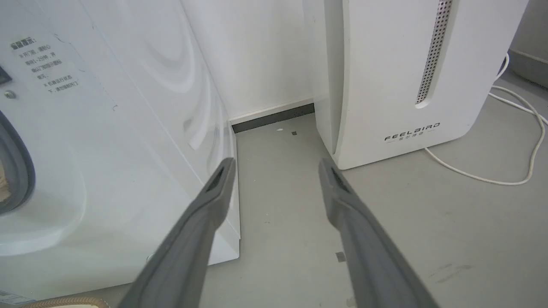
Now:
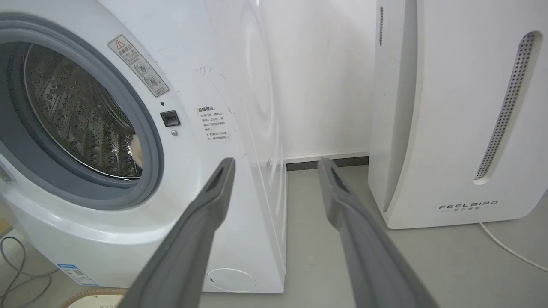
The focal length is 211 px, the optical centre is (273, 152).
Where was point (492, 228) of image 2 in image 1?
[436, 151]
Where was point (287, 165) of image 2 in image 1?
[234, 127]
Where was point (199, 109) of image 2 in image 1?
[13, 46]
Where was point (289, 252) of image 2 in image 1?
[244, 216]
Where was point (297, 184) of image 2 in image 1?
[247, 145]
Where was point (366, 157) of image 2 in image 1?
[311, 104]
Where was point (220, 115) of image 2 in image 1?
[48, 50]
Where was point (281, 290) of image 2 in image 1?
[236, 256]
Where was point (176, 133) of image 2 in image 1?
[13, 95]
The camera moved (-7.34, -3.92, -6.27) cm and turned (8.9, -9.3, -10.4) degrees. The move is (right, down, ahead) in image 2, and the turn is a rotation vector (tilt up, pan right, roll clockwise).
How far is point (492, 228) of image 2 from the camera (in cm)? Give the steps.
Match in image 1: (436, 151)
Lens distortion: too large to triangulate
Estimated depth ~ 55.0 cm
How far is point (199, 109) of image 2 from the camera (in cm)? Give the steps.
Match in image 1: (13, 46)
Lens distortion: too large to triangulate
Estimated depth ~ 26.4 cm
